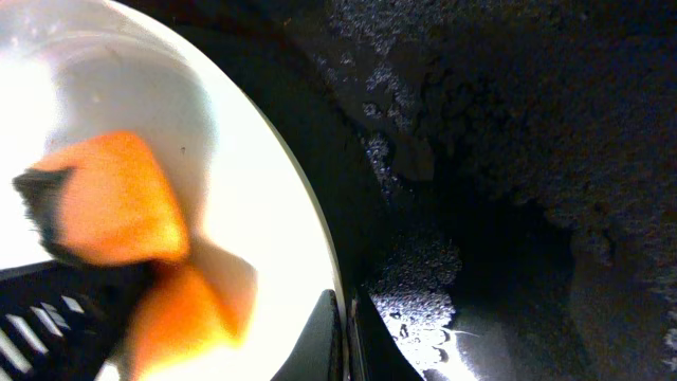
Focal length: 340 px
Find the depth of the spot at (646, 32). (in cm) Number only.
7.0
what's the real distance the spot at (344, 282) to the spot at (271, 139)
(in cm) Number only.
4.9
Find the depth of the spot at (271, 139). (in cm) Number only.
10.3
